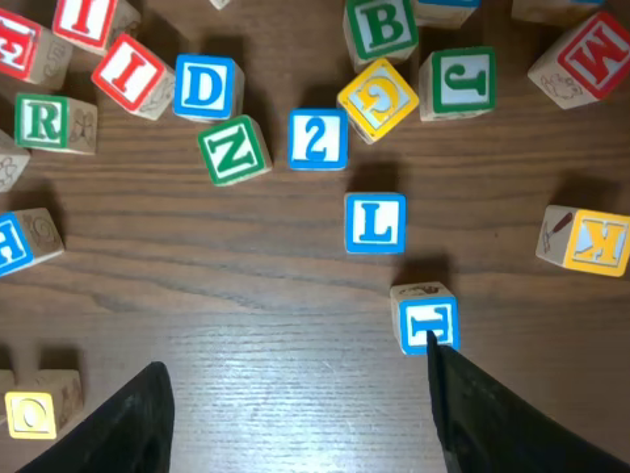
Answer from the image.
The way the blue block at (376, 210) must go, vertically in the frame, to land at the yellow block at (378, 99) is up.
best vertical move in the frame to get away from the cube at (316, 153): down
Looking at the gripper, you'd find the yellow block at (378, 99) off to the right in this shot.
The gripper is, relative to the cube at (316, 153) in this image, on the left.
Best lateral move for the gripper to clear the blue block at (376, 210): left.
